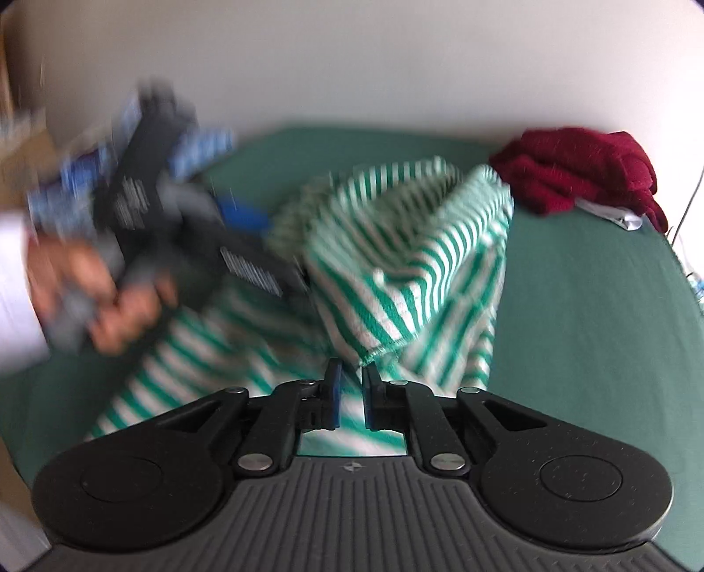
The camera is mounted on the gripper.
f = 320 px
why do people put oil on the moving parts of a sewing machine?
oil cuts down friction and wear so the parts move smoothly.
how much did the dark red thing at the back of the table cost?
i can't tell what it cost just from a photo.
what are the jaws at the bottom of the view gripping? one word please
fabric
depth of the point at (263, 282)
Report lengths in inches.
The camera is 7.5 in from the point at (263, 282).
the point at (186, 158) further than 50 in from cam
No
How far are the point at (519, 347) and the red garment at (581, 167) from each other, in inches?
Close to 12.2 in.
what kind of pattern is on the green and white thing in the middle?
it has green and white stripes.
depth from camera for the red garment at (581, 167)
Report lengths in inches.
Roughly 13.6 in.
